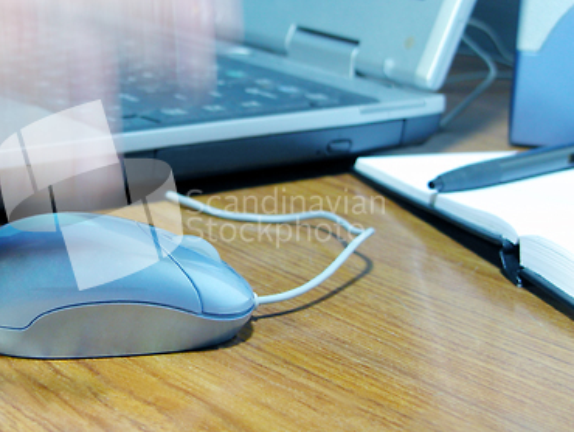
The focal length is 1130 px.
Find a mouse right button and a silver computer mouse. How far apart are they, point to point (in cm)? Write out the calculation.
Mouse right button: at (216, 283), depth ~ 42.5 cm
Silver computer mouse: at (96, 316), depth ~ 41.2 cm
Gap across the image ~ 4.5 cm
Depth gap = 42.5 - 41.2 = 1.3 cm
Total distance = sqrt(gap across the image**2 + depth gap**2) = sqrt(4.5**2 + 1.3**2) = 4.7 cm
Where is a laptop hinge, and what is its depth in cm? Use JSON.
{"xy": [323, 52], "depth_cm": 71.3}
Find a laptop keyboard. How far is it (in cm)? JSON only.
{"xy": [166, 90], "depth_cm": 59.5}
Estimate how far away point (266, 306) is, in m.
0.46
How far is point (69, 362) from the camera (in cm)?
41.9
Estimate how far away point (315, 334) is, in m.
0.45
